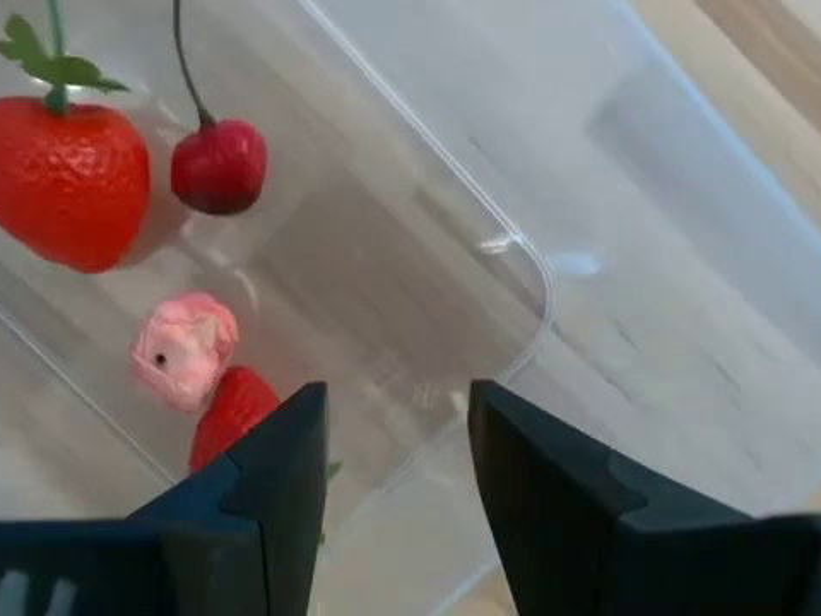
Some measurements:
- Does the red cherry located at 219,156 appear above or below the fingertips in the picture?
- The red cherry located at 219,156 appears above the fingertips in the picture.
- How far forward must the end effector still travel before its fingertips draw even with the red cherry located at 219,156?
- Roughly 0.049 m.
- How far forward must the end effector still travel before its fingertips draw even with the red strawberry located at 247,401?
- Roughly 0.034 m.
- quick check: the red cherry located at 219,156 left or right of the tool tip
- Going by the photo, left.
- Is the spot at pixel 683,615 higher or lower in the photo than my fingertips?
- In the photo, the spot at pixel 683,615 appears lower than the fingertips.
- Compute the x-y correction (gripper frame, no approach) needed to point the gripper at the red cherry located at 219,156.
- To center the red cherry located at 219,156 on the tool axis, the gripper moves 0.044 m left and 0.043 m up.
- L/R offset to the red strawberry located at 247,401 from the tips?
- 0.039 m left to line up with the red strawberry located at 247,401.
